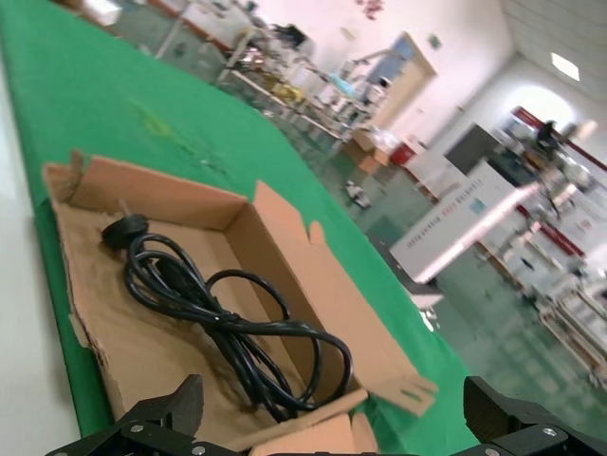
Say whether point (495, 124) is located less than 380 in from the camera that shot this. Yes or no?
Yes.
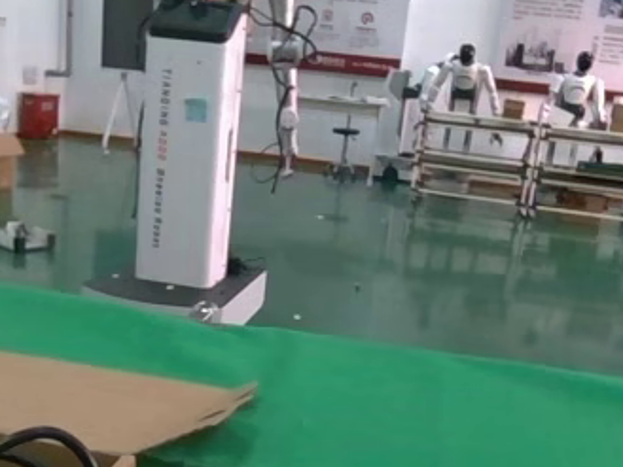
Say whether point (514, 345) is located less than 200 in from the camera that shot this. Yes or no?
Yes.
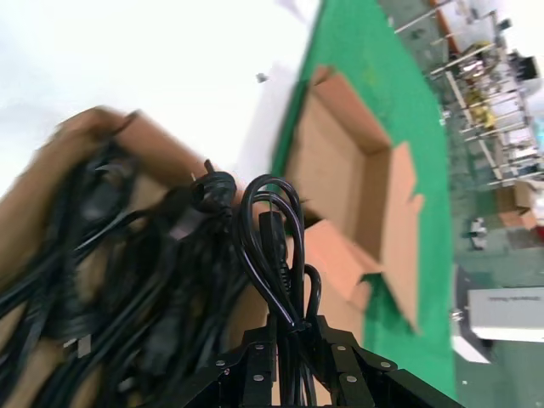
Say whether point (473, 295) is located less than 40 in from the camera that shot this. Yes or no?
No.
